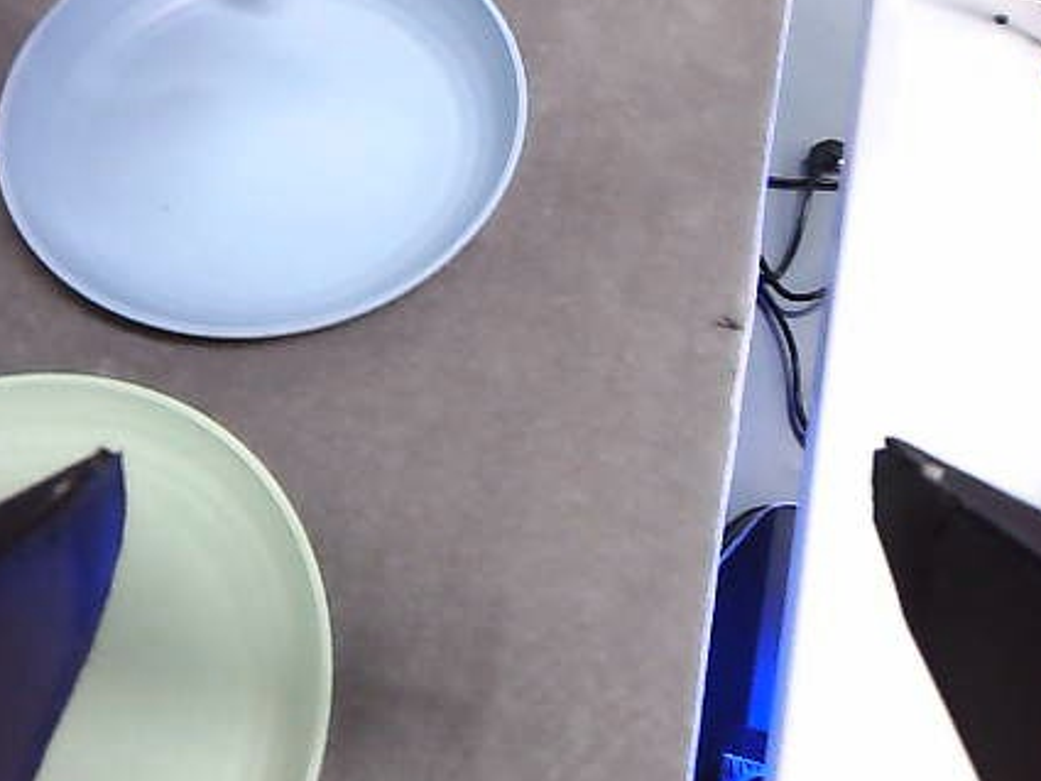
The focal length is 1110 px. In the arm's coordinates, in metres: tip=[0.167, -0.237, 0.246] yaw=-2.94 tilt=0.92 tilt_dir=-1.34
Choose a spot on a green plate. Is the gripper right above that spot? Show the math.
Green plate: pixel (192, 598)
Spot straight below the gripper: (544, 765)
Offset right in the picture ~ -0.109 m
Offset up in the picture ~ 0.048 m
Picture right, in the arm's axes = (cos(yaw), sin(yaw)) = (cos(-2.94), sin(-2.94)) = (-0.980, -0.200)
Picture up, in the arm's axes = (-sin(yaw), cos(yaw)) = (0.200, -0.980)
Move = offset right * picture right + offset up * picture up = -0.109 * (-0.980, -0.200) + 0.048 * (0.200, -0.980) = (0.116, -0.025) m
Target = tip + move = (0.167, -0.237) + (0.116, -0.025) = (0.283, -0.262) m
Distance to move = sqrt(0.116**2 + (-0.025)**2) = 0.119 m
Lined up (within 0.02 m)? 0.119 >= 0.02, so no
